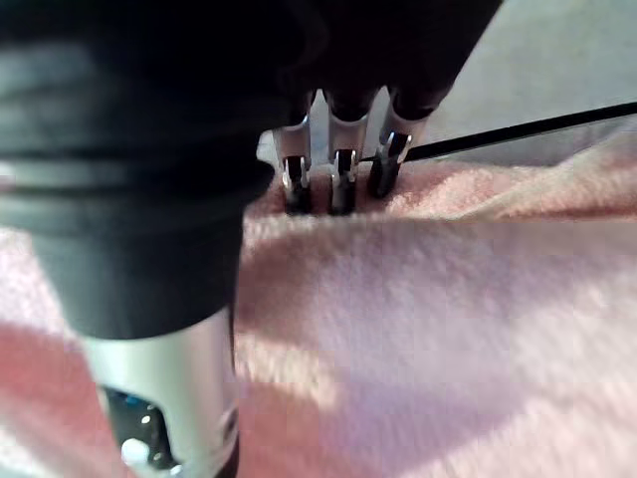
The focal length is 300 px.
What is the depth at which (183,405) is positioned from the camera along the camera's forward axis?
0.063 meters

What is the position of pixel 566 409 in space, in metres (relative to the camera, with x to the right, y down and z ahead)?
(0.076, 0.048, 0.088)

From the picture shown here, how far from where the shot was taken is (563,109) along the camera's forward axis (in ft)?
0.377

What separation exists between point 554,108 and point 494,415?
0.114m

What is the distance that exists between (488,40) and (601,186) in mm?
69

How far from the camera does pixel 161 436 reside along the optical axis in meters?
0.063

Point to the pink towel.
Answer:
(427,329)

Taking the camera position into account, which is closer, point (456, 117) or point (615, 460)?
point (615, 460)

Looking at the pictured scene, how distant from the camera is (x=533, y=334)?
0.305 ft

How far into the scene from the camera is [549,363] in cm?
9.1

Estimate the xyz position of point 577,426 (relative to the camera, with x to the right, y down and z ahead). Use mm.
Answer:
(78, 52, 87)

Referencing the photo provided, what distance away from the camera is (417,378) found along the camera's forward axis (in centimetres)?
9.2

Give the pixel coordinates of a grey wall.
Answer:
[557,49]

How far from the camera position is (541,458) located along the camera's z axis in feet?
0.287

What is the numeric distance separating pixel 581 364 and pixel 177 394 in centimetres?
11.3

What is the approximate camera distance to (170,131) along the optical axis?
0.036 metres

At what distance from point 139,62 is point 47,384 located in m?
0.113

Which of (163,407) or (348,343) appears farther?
(348,343)

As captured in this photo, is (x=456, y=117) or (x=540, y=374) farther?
(x=456, y=117)
